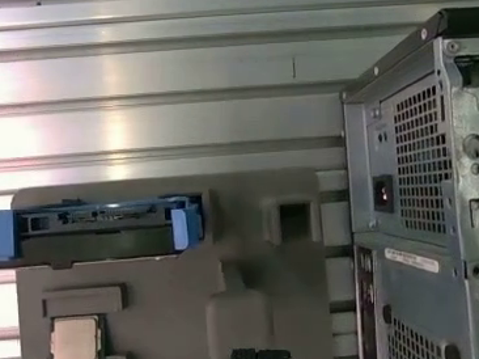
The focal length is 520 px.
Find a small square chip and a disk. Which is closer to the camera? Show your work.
Small square chip: pixel (76, 343), depth ≈ 35.2 cm
Disk: pixel (71, 233), depth ≈ 21.8 cm
Compare the depths: 21.8 < 35.2
Closer to the camera: disk
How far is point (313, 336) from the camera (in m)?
0.367
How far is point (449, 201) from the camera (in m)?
0.214
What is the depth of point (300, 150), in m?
0.379
